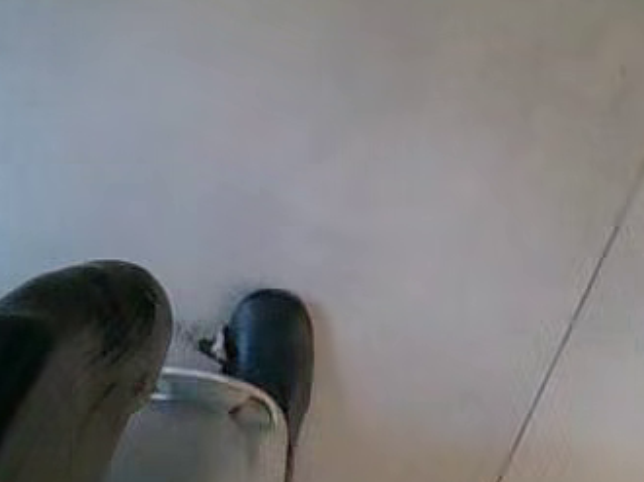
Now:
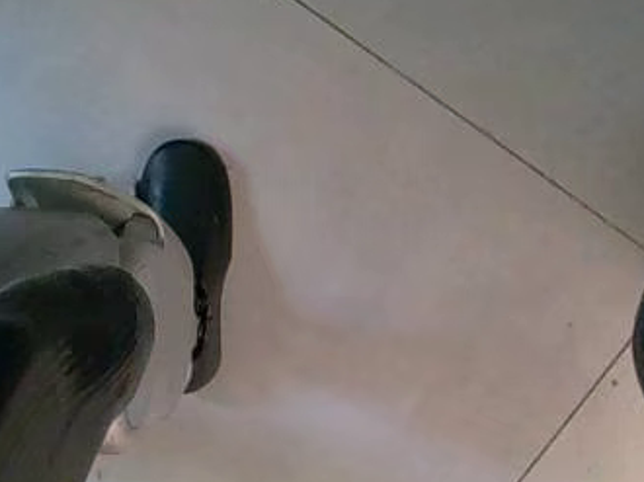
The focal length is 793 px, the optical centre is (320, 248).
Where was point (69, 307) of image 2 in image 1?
on the gripper
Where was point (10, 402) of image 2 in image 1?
on the gripper
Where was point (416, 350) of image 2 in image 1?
[473, 126]
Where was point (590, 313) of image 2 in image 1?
[640, 56]
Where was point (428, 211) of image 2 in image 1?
out of view
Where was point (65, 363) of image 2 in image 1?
on the gripper
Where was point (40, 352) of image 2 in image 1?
on the gripper
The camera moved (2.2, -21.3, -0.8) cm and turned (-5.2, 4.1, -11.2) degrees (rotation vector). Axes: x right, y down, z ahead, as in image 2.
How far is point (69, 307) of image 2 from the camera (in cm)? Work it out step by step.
Same point in image 1: it moves with the camera, so can't triangulate
Depth ≈ 8.5 cm
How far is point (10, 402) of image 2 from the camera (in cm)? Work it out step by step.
Same point in image 1: it moves with the camera, so can't triangulate
Depth ≈ 6.7 cm
